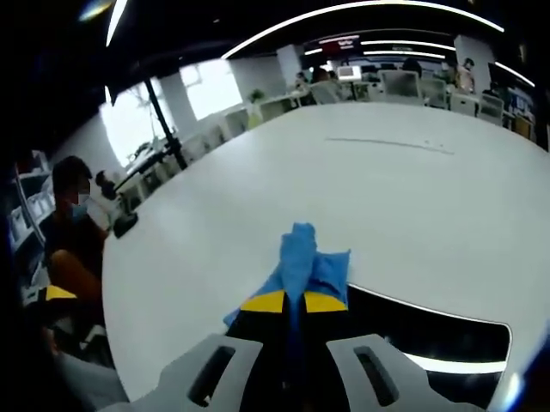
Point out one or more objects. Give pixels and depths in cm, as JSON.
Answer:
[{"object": "blue cleaning cloth", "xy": [302, 257], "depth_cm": 11.5}]

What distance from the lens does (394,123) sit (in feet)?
1.355

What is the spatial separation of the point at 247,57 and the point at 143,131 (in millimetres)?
3741

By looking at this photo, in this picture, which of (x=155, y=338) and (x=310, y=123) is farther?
(x=310, y=123)

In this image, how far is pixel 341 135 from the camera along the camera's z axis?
1.326 feet

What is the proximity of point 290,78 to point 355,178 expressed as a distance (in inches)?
248.06

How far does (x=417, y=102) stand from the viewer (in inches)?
47.77

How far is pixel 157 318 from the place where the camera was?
0.141 meters

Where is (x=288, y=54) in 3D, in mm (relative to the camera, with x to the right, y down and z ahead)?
(124, -5079, 4298)

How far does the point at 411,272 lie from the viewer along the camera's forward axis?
11.9 cm

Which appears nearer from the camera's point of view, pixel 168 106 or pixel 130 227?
pixel 130 227

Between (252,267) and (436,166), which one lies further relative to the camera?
(436,166)

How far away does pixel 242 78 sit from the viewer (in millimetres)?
4130

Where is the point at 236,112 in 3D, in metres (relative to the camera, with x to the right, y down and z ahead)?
(-1.162, -2.382, 3.875)

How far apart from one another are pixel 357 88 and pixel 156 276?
3.347 metres

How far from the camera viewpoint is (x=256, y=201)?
266 mm

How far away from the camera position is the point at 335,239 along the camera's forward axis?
0.565 ft

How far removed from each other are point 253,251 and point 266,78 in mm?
6064
